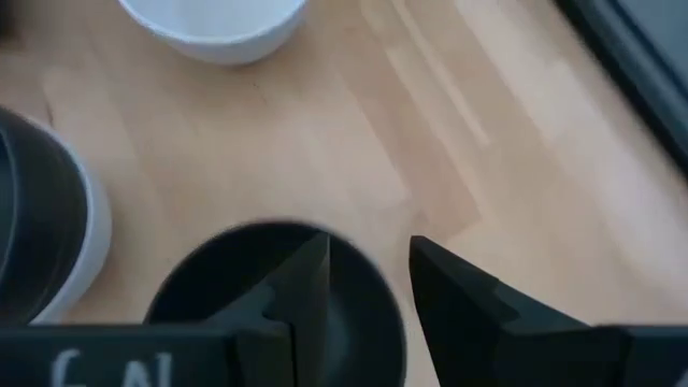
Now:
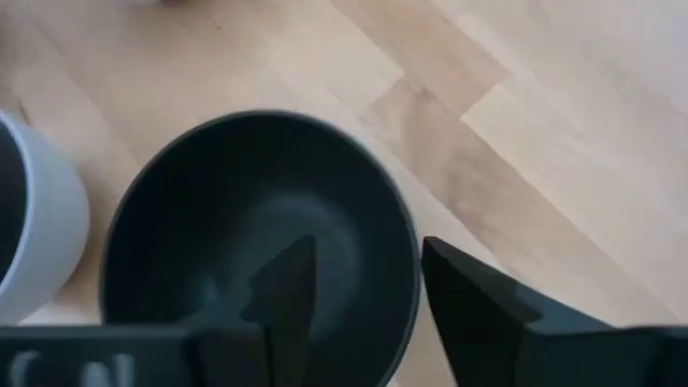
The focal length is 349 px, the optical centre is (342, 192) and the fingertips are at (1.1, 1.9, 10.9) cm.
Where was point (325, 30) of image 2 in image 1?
[353, 133]
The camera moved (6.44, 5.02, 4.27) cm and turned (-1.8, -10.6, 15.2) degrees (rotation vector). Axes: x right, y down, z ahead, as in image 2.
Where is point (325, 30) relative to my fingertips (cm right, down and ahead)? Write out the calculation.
Same point in image 1: (353, 133)
Lens distortion: small
Corrected for the turn = (353, 133) rotated by (1.8, 10.6, -15.2) degrees = (400, 111)
Parallax in y = 111 - 30 = 81 px
Pixels from centre = 111 - 192 = -81 px
Depth = (focal length × move down - pixels from centre × move ahead) / parallax = (349 × 5.02 - (-81) × 4.27) / 81 = (1751.98 - (-345.87)) / 81 = 2097.85 / 81 = 25.9 cm
Right of the camera = (x - centre x) × depth / focal length = (325 - 342) × 25.9 / 349 = -1.3 cm
Down from the camera = (y - centre y) × depth / focal length = (30 - 192) × 25.9 / 349 = -12.0 cm
Offset = (right, down, depth) - fingertips = (-1.3, -12.0, 25.9) - (1.1, 1.9, 10.9) = (-2.4, -13.9, 15.0) cm
Between the fingers? no
